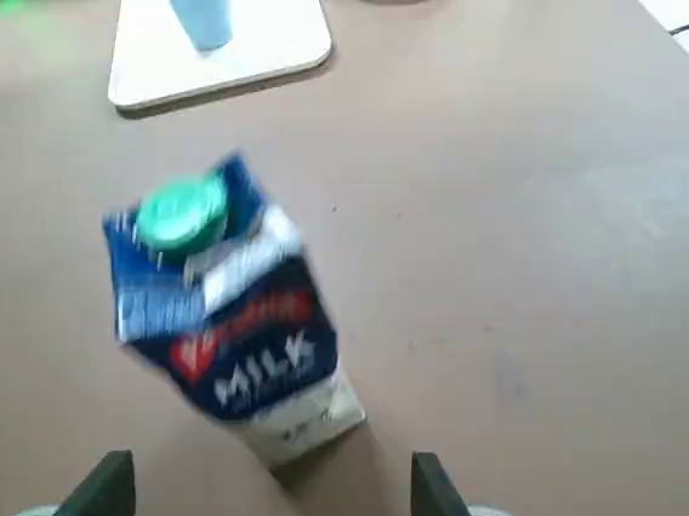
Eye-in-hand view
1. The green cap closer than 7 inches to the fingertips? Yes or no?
yes
